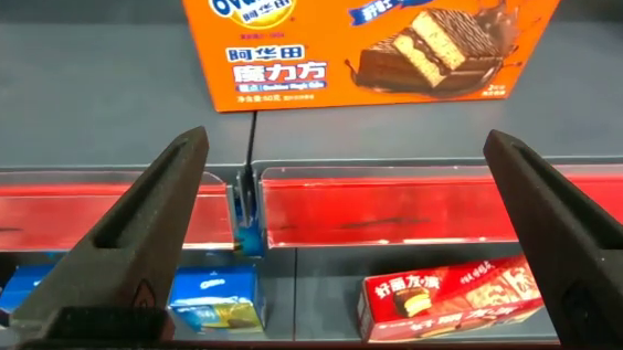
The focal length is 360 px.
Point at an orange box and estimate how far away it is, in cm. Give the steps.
Position in the image: (336, 29)
Endpoints: (192, 32), (541, 32)
Apparent size = 541 − 192 = 349 px
Real size ≈ 17.9 cm
Distance from the camera = focal length × real size ÷ apparent size = 360 × 17.9 ÷ 349 = 18.5 cm
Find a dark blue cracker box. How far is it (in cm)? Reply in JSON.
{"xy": [218, 301], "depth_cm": 41.8}
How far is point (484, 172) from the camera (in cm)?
19.1
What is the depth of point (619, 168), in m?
0.19
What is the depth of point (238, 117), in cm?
21.6
